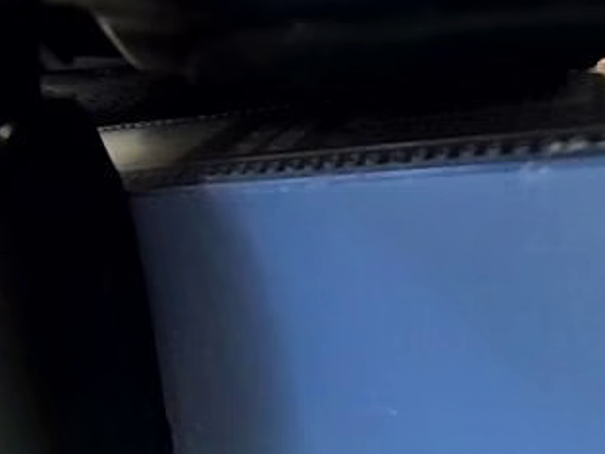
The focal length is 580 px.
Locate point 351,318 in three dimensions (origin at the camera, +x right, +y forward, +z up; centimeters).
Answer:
(0.5, 6.4, -1.0)

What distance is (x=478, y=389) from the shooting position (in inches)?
2.43

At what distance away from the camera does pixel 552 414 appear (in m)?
0.06

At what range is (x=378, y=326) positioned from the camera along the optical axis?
2.48 inches

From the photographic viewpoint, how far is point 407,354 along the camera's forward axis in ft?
0.21

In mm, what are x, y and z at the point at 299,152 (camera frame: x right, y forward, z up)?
(0, 68, 8)

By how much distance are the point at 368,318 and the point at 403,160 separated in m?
0.02

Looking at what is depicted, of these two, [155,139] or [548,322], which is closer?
[548,322]

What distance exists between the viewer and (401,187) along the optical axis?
0.188 feet

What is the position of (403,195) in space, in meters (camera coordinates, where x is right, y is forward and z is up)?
(0.010, 0.057, 0.003)

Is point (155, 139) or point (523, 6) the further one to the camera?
point (155, 139)

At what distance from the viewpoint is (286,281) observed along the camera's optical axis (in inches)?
2.53

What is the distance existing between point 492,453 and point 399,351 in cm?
1.6

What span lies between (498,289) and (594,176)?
1.3 centimetres

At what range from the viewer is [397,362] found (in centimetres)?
6.4

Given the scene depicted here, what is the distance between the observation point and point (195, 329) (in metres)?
0.07

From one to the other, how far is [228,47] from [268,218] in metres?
0.02

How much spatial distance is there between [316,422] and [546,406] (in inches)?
1.04

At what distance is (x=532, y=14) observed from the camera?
6.0 centimetres

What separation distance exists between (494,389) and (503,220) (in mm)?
19
